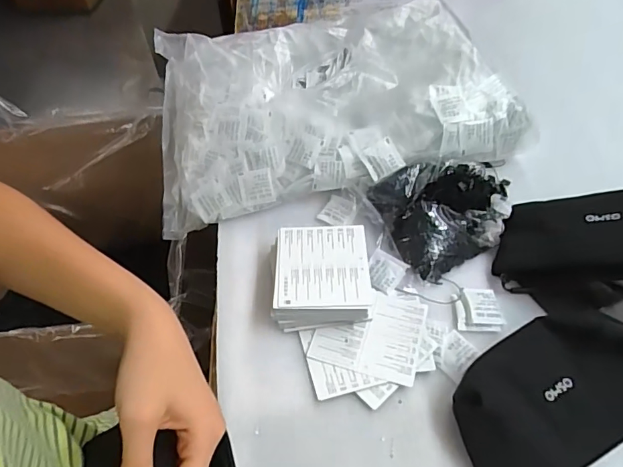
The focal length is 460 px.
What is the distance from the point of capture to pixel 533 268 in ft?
1.565

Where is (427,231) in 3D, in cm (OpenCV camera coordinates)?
(12.2, -0.3, 50.5)

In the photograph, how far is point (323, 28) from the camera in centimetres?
74.5

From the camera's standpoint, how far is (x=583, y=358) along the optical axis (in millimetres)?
413

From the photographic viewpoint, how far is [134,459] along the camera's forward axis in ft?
0.866

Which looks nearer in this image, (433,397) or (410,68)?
(433,397)

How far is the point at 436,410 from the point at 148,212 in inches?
30.53

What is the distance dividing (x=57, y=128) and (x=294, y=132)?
2.127 ft

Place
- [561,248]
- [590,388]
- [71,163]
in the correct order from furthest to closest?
[71,163]
[561,248]
[590,388]

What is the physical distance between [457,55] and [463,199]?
0.813 feet

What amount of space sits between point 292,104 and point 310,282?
25.3cm

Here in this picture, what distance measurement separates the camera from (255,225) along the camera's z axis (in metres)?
0.557

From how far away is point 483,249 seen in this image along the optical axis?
0.524 m

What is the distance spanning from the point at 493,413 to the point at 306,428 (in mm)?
153

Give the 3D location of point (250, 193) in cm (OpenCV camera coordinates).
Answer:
(-7.4, -4.9, 55.0)

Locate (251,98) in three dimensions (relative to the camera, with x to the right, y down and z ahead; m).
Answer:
(-0.077, -0.171, 0.575)

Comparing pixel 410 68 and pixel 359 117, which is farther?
pixel 410 68

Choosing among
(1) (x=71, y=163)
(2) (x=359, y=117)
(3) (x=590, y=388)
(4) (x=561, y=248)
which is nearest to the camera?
(3) (x=590, y=388)

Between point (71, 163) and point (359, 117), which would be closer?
point (359, 117)

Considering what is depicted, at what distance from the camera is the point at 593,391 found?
40.0cm

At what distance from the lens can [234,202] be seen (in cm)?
54.7

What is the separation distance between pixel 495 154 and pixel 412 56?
189 millimetres

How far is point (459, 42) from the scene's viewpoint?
0.664 meters
